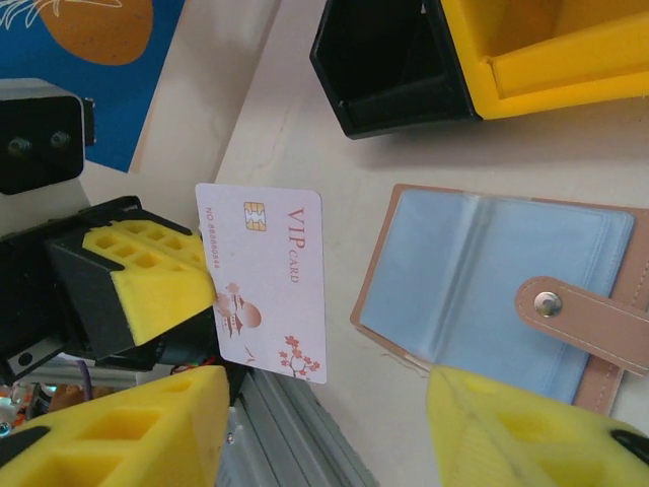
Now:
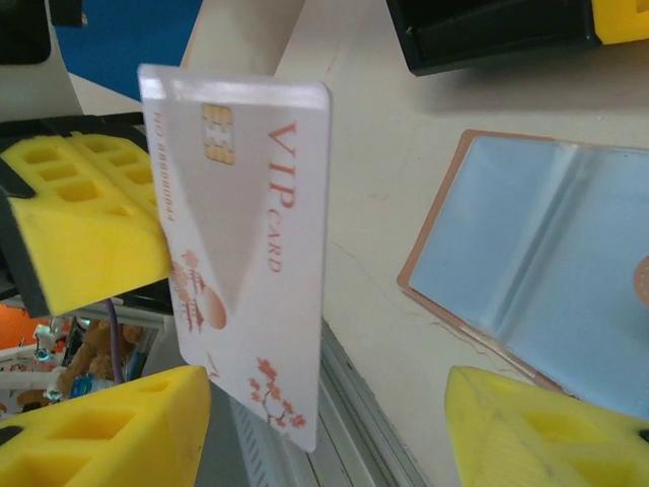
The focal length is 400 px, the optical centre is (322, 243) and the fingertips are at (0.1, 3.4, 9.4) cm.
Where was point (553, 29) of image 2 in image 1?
[446, 108]
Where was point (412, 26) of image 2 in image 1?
[343, 101]
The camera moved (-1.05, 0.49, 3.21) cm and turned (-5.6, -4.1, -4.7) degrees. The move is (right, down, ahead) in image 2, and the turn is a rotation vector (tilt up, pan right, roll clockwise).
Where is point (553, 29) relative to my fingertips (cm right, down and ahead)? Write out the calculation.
Match in image 1: (446, 108)
Lens distortion: small
With the camera's turn undone = (446, 108) rotated by (5.6, 4.1, 4.7) degrees = (497, 71)
Shift in x = 497 - 553 = -56 px
Pixels from centre = 497 - 322 = 175 px
Depth = (focal length * move right - pixels from centre * move ahead) / shift = (400 * (-1.05) - 175 * 3.21) / (-56) = (-420 - 561.75) / (-56) = -981.75 / (-56) = 17.5 cm
Right of the camera ~ 10.2 cm
Down from the camera ~ -9.5 cm
Offset = (right, down, depth) - fingertips = (10.2, -9.5, 17.5) - (0.1, 3.4, 9.4) = (10.1, -12.9, 8.1) cm
Between the fingers? no
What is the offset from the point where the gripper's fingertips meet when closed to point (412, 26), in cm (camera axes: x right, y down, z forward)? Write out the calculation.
Match in image 1: (343, 101)
Lens distortion: small
With the camera's turn undone = (343, 101) rotated by (5.6, 4.1, 4.7) degrees = (387, 58)
Shift in y = 58 - 26 = 32 px
Pixels from centre = 58 - 243 = -185 px
Depth = (focal length * move down - pixels from centre * move ahead) / shift = (400 * 0.49 - (-185) * 3.21) / 32 = (196 - (-593.85)) / 32 = 789.85 / 32 = 24.7 cm
Right of the camera = (x - centre x) * depth / focal length = (412 - 322) * 24.7 / 400 = 5.6 cm
Down from the camera = (y - centre y) * depth / focal length = (26 - 243) * 24.7 / 400 = -13.4 cm
Offset = (right, down, depth) - fingertips = (5.6, -13.4, 24.7) - (0.1, 3.4, 9.4) = (5.5, -16.8, 15.3) cm
Between the fingers? no
